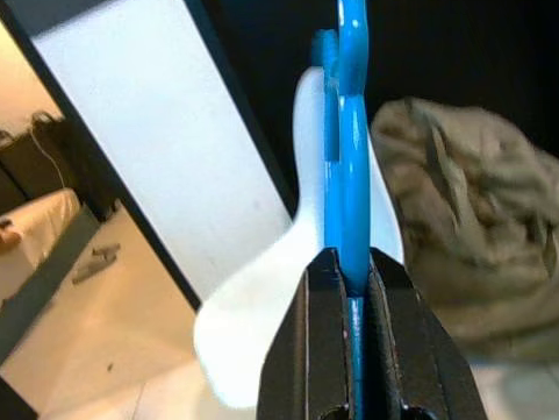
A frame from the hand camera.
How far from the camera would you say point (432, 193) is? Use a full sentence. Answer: Looking through the camera, point (432, 193) is about 101.8 centimeters away.
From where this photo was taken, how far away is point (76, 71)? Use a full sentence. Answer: The distance from the camera to point (76, 71) is 104.6 centimeters.
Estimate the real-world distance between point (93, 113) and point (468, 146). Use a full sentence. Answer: In the real scene, point (93, 113) and point (468, 146) are separated by 83.6 centimeters, point to point.
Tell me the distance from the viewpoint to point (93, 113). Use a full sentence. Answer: Point (93, 113) appears at a camera distance of 109.0 centimeters.
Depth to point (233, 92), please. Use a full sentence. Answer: From the viewpoint of this photo, point (233, 92) is 106.9 centimeters away.
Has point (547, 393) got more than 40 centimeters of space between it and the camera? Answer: yes
